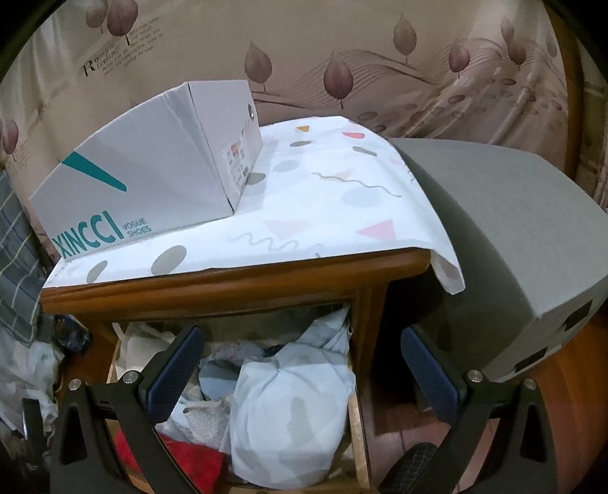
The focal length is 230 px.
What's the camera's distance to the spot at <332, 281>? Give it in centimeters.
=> Roughly 14.0 cm
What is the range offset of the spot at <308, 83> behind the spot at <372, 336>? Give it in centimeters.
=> Roughly 10.4 cm
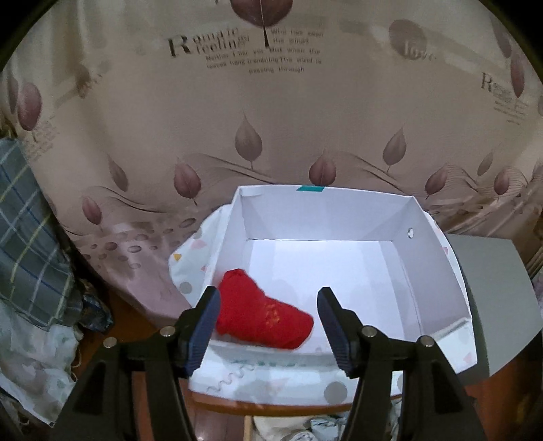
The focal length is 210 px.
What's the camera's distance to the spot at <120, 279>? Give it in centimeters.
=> Roughly 49.9 cm
